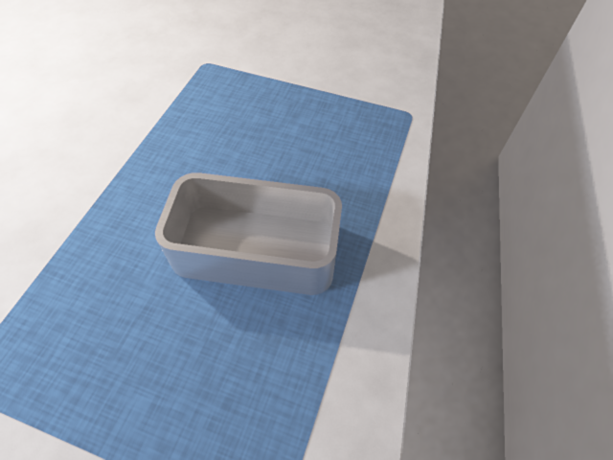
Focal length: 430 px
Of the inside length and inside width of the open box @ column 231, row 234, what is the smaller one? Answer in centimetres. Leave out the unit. 8.0
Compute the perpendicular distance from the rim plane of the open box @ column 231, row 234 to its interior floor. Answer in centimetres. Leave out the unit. 5.2
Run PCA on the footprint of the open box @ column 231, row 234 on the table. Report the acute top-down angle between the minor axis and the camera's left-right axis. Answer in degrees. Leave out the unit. 82
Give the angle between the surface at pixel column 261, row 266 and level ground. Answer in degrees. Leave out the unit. 90
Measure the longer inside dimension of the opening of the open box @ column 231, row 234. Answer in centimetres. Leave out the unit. 16.1
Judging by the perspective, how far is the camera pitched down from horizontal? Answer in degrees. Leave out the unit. 57
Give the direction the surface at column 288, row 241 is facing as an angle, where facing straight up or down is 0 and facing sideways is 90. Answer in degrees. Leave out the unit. 0
